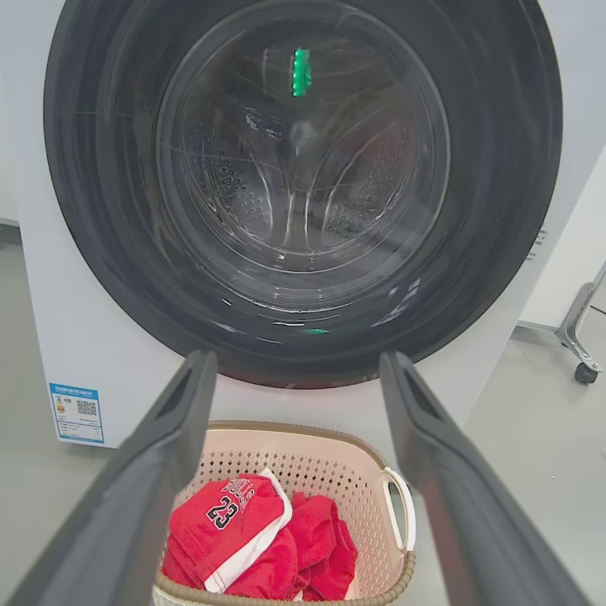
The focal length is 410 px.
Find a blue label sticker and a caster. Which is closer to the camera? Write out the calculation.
Blue label sticker: at (74, 401), depth ≈ 54.5 cm
Caster: at (583, 373), depth ≈ 96.9 cm
Compare the depths: 54.5 < 96.9
Closer to the camera: blue label sticker
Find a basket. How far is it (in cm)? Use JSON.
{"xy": [325, 464], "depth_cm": 55.7}
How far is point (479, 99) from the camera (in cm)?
36.7
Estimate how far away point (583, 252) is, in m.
1.007
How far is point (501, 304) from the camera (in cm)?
47.6
